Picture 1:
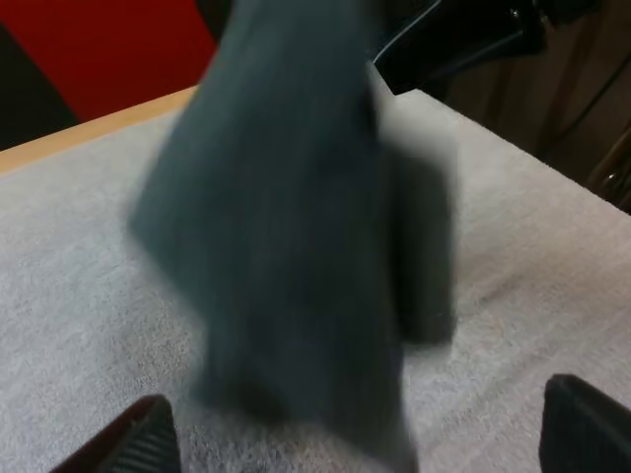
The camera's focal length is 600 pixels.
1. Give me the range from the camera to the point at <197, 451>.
44 cm
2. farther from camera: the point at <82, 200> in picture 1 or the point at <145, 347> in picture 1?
The point at <82, 200> in picture 1
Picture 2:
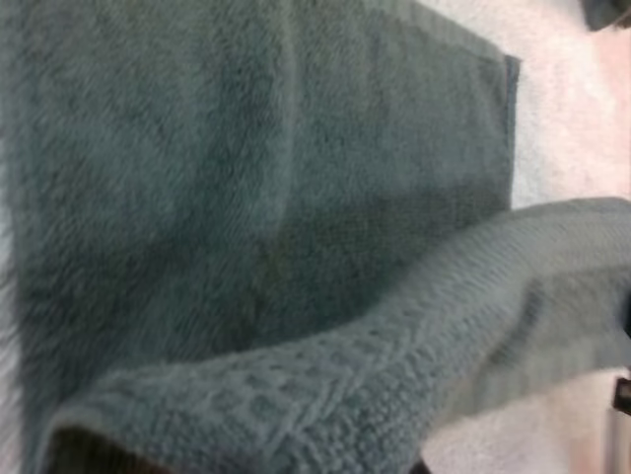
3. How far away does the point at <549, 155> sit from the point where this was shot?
38 cm
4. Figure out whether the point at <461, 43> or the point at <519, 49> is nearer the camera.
The point at <461, 43>
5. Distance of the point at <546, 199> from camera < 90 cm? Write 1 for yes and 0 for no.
1
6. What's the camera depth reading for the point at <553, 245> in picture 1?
62 cm
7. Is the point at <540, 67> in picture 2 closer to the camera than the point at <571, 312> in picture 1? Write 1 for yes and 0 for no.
1
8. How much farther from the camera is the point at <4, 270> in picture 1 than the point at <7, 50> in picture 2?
41 cm
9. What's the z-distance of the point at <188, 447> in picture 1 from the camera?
44 cm
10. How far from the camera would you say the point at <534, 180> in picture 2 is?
35 cm
